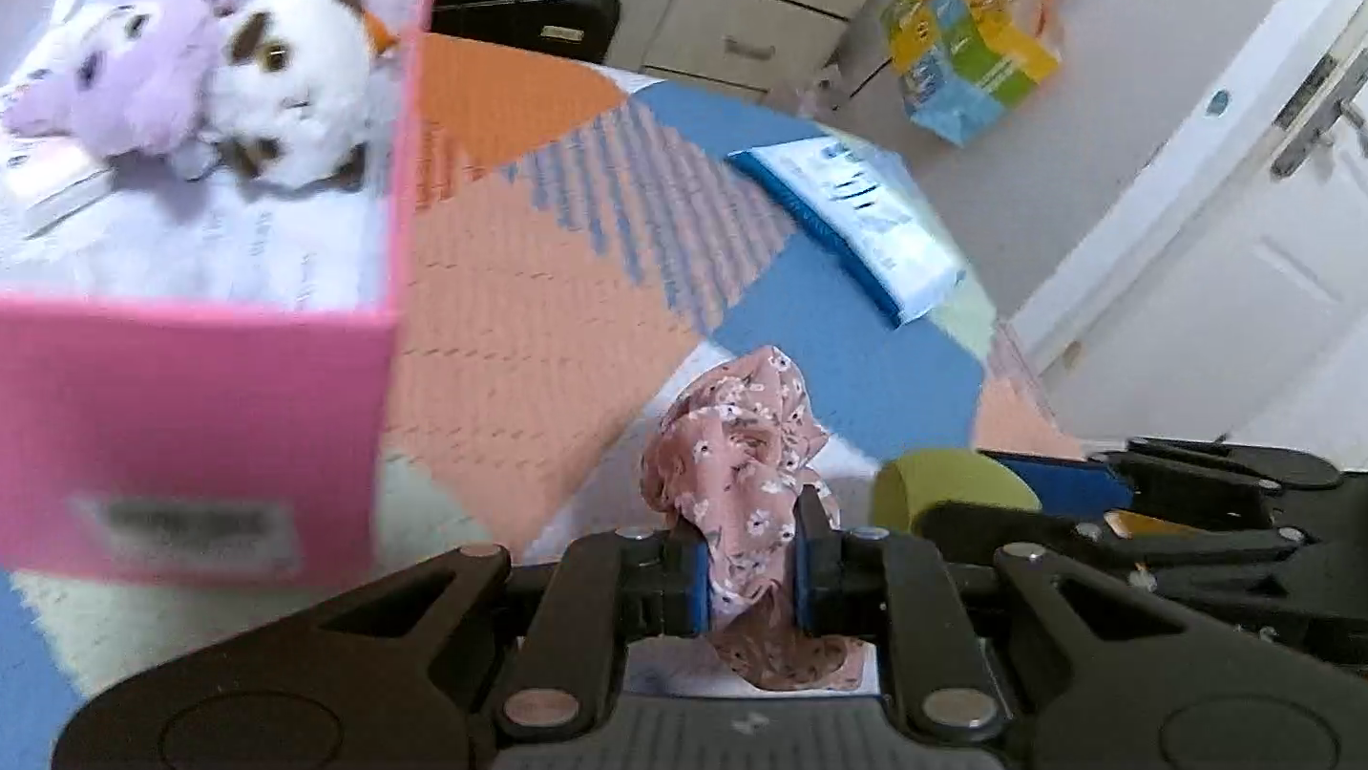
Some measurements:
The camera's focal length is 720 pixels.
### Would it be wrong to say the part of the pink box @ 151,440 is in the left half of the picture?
no

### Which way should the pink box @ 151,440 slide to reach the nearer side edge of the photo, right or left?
left

